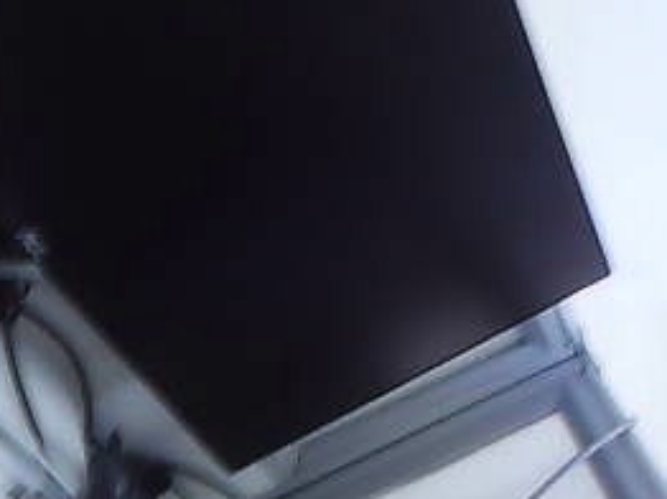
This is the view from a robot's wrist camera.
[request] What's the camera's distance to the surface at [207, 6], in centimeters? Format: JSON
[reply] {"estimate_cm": 59.9}
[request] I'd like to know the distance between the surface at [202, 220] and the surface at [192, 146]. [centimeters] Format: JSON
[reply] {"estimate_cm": 5.6}
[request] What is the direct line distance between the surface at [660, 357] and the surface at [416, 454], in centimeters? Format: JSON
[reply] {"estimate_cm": 26.6}
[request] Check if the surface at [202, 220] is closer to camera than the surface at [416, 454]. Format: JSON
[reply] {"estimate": true}
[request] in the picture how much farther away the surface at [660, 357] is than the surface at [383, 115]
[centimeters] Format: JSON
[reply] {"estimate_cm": 45.0}
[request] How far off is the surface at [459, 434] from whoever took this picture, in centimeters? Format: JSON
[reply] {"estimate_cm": 104.8}
